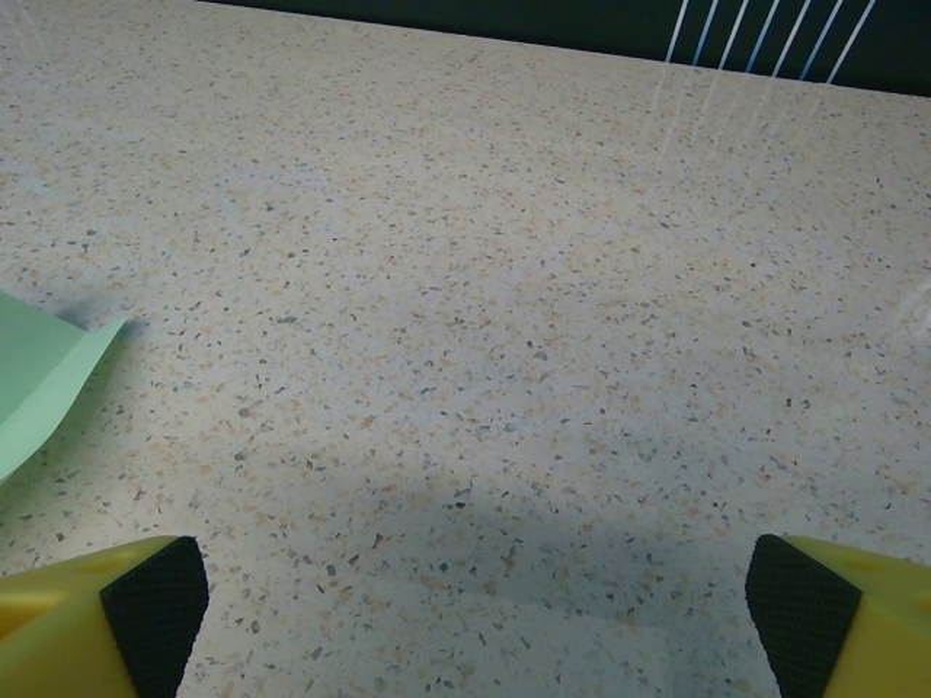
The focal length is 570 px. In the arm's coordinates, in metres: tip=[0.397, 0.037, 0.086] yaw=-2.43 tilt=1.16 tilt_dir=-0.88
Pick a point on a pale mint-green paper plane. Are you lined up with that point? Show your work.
Pale mint-green paper plane: at (50, 356)
Where the gripper would land if lowered straight down: (457, 670)
Error right in the picture ≈ -0.151 m
Error up in the picture ≈ 0.100 m
Picture right, in the arm's axes = (cos(yaw), sin(yaw)) = (cos(-2.43), sin(-2.43)) = (-0.757, -0.653)
Picture up, in the arm's axes = (-sin(yaw), cos(yaw)) = (0.653, -0.757)
Move = error right · picture right + error up · picture up = -0.151 · (-0.757, -0.653) + 0.100 · (0.653, -0.757) = (0.180, 0.023) m
Target = tip + move = (0.397, 0.037) + (0.180, 0.023) = (0.577, 0.060) m
Length of the move = √(0.180² + 0.023²) = 0.181 m
Lined up (within 0.02 m)? 0.181 ≥ 0.02, so no
